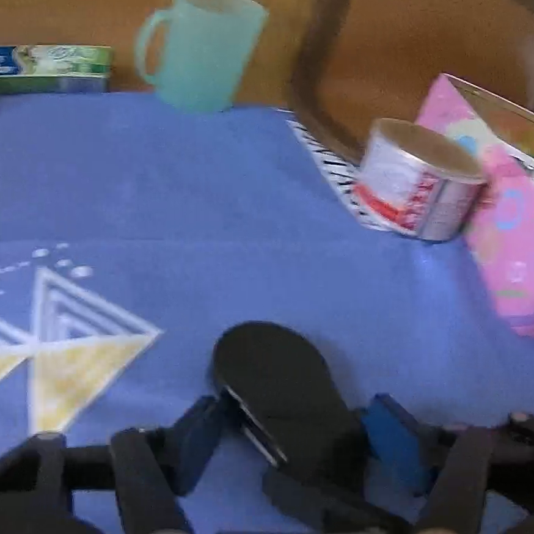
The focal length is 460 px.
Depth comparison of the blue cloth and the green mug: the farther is the green mug.
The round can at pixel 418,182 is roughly 8 centimetres across.
